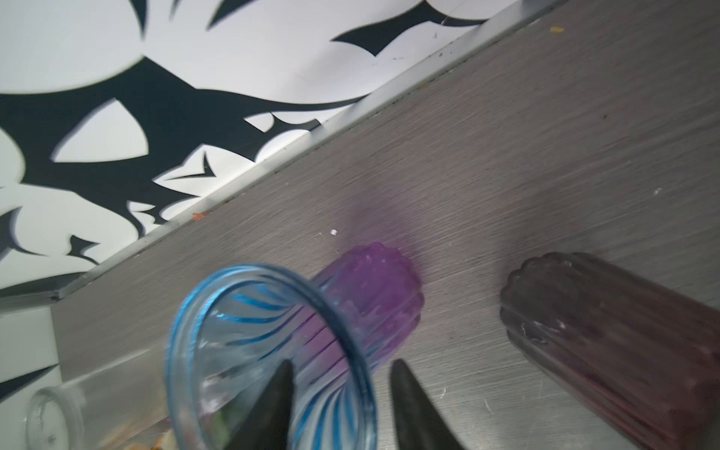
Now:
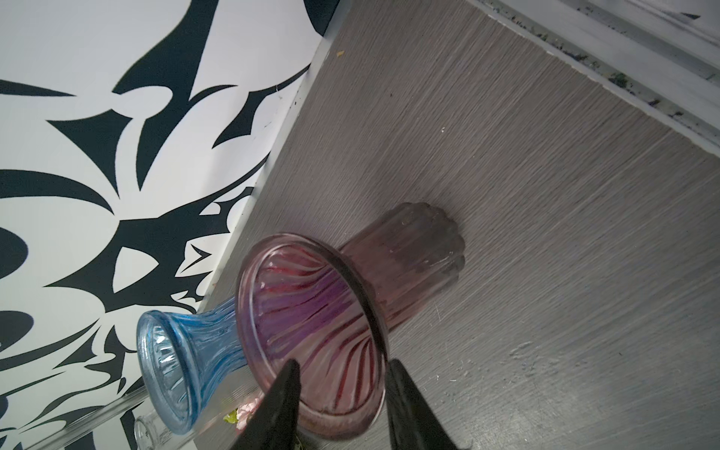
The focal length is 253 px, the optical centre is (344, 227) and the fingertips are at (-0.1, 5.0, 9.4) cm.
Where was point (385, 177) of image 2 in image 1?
[546, 206]
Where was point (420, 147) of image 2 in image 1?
[615, 195]
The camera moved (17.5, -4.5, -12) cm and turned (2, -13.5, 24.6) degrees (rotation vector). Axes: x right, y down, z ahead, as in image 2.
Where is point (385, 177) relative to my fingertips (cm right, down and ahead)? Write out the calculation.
Same point in image 1: (546, 206)
Lens distortion: small
Corrected for the turn = (546, 206) rotated by (-2, 13.5, -24.6) degrees = (628, 94)
Shift in x = 628 - 385 = 243 px
Pixels from centre = 628 - 344 = 284 px
Depth = (focal length · move right - pixels from centre · move ahead) / shift = (253 · 17.5 - 284 · (-12)) / 243 = (4427.5 - (-3408)) / 243 = 7835.5 / 243 = 32.2 cm
Right of the camera ≈ 5.2 cm
Down from the camera ≈ -6.0 cm
Offset = (right, down, depth) - fingertips = (5.2, -6.0, 32.2) - (-0.1, 5.0, 9.4) = (5.3, -11.0, 22.8) cm
Between the fingers? no
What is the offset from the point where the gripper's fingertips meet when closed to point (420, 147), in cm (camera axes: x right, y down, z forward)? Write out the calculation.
Same point in image 1: (615, 195)
Lens distortion: small
Corrected for the turn = (615, 195) rotated by (-2, 13.5, -24.6) degrees = (725, 32)
Shift in x = 725 - 420 = 305 px
Pixels from centre = 725 - 344 = 381 px
Depth = (focal length · move right - pixels from centre · move ahead) / shift = (253 · 17.5 - 381 · (-12)) / 305 = (4427.5 - (-4572)) / 305 = 8999.5 / 305 = 29.5 cm
Right of the camera ≈ 8.9 cm
Down from the camera ≈ -8.8 cm
Offset = (right, down, depth) - fingertips = (8.9, -8.8, 29.5) - (-0.1, 5.0, 9.4) = (9.0, -13.8, 20.1) cm
Between the fingers? no
